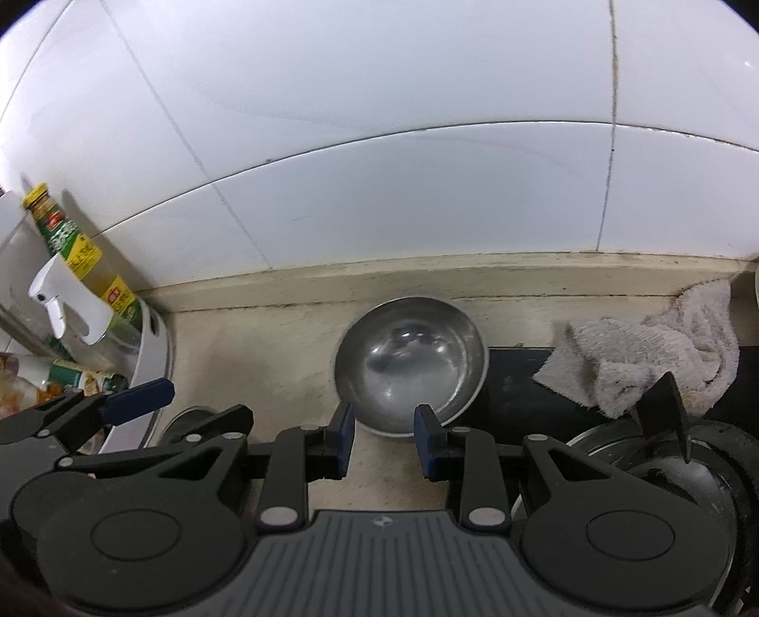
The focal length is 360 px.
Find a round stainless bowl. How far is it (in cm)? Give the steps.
Position in the image: (410, 365)
Edge pixels: (335, 391), (482, 339)
Size in pixels = sqrt((482 - 335)**2 + (391 - 339)**2) = 156 px
True size ~ 11.5 cm
Depth = focal length * true size / size in pixels = 360 * 11.5 / 156 = 26.5 cm
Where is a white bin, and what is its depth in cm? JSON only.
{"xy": [151, 353], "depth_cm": 36.6}
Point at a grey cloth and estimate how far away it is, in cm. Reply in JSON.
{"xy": [664, 346], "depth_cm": 18.6}
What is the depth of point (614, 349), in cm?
21.3
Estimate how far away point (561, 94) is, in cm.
16.6
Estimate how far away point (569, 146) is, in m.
0.196
